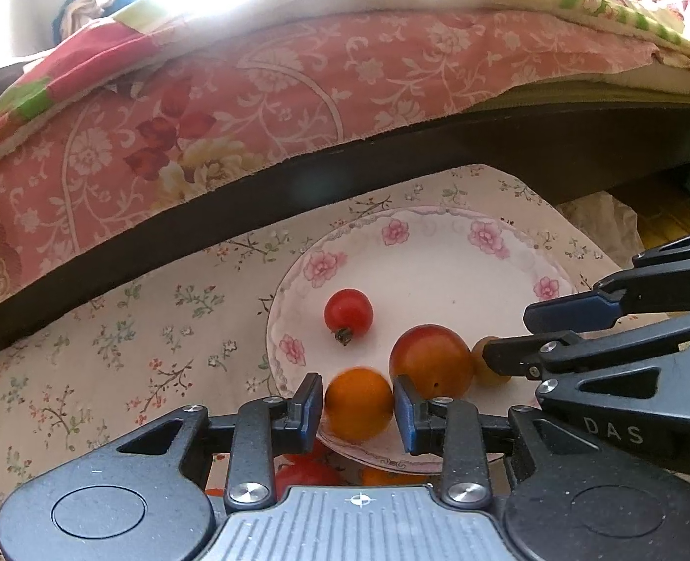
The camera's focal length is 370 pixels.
Order the large red-orange tomato @ [431, 362] and the bed @ [262, 112] by distance to the camera: which is closest?
Answer:
the large red-orange tomato
Where along the depth axis is the small red tomato @ [349, 313], counting from the camera? Roughly is fine.
Answer:
215 mm
whether the table @ [114, 350] is farther from the viewer than the orange fruit @ [359, 394]
Answer yes or no.
Answer:
yes
distance from camera to the plate @ [396, 231]? Roughly is fine.
Answer:
263 mm
What's the range from the camera to the spot at [387, 399]? Roughly is fine.
Answer:
138 mm
distance from camera to the spot at [375, 131]? Roughly is fine.
Answer:
304 mm
